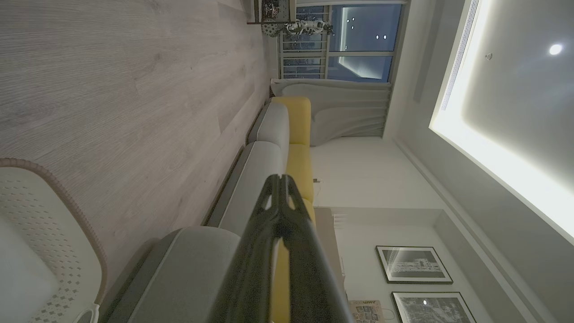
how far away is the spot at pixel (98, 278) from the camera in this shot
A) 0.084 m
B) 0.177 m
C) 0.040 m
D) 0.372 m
D
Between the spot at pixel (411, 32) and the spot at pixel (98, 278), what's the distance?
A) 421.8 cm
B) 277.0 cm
A
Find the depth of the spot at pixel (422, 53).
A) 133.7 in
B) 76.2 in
A
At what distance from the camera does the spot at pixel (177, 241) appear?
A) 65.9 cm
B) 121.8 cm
A
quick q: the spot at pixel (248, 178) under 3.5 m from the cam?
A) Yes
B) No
A
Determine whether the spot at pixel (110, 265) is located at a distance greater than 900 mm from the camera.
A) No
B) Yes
A
